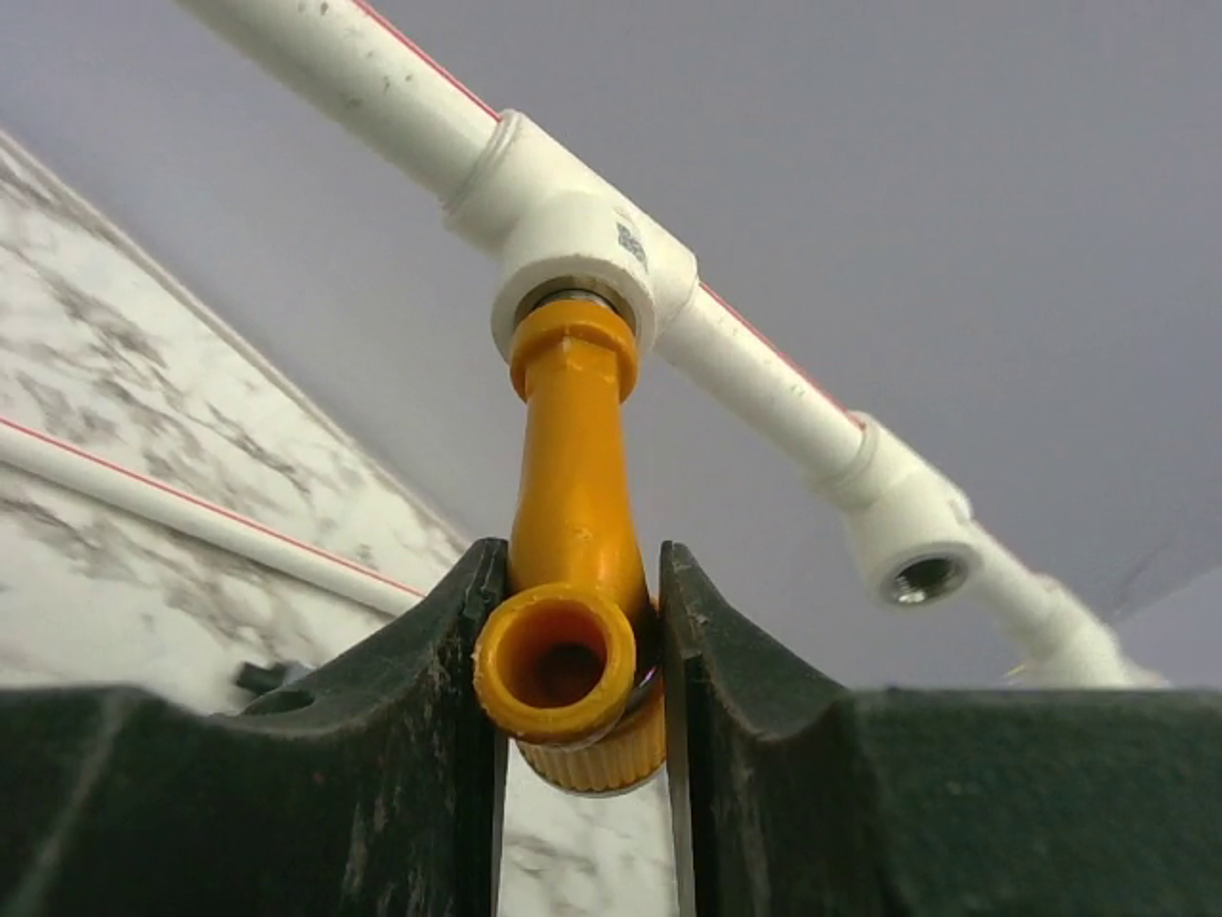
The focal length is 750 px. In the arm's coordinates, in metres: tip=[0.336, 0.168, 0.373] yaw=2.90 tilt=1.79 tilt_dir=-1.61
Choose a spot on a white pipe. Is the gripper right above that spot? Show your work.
White pipe: pixel (52, 459)
Spot straight below the gripper: below the image
Offset right in the image ~ -0.158 m
Offset up in the image ~ 0.259 m
Image right, in the arm's axes = (cos(yaw), sin(yaw)) = (cos(2.90), sin(2.90)) = (-0.971, 0.239)
Image up, in the arm's axes = (-sin(yaw), cos(yaw)) = (-0.239, -0.971)
Move = offset right * image right + offset up * image up = -0.158 * (-0.971, 0.239) + 0.259 * (-0.239, -0.971) = (0.092, -0.289) m
Goal = tip + move = (0.336, 0.168) + (0.092, -0.289) = (0.428, -0.121) m
Distance to move = sqrt(0.092**2 + (-0.289)**2) = 0.303 m
Lined up (within 0.02 m)? 0.303 >= 0.02, so no
